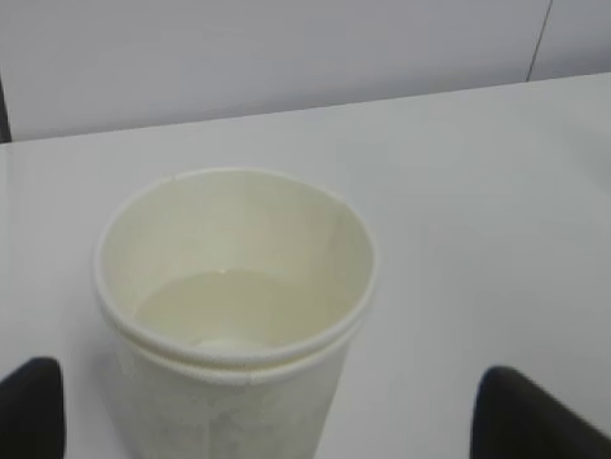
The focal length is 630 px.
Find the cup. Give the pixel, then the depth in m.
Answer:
(238, 375), 0.128 m

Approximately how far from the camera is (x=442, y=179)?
0.364 metres

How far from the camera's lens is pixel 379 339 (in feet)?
0.819

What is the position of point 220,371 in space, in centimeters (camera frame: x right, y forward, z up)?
(-1.7, 12.8, -2.9)

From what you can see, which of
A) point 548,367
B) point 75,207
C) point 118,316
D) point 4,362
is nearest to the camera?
point 118,316

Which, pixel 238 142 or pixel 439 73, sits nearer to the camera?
pixel 238 142

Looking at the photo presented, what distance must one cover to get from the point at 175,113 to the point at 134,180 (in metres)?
0.080

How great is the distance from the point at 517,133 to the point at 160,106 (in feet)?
0.750

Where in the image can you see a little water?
(225, 308)

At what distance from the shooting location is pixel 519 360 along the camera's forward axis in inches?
9.82

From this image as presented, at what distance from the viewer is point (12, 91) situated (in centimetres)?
33.8

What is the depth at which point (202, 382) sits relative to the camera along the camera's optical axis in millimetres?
129

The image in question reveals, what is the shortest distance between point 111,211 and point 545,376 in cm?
20.1

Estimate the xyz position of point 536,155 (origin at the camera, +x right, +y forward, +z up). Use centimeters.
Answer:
(14.0, 39.9, 4.5)

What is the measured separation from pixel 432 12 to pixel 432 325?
260 mm

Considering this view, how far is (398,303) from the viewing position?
0.884 feet

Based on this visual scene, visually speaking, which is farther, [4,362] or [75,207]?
[75,207]

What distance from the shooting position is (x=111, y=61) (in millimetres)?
354

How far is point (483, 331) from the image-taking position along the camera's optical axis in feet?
0.857
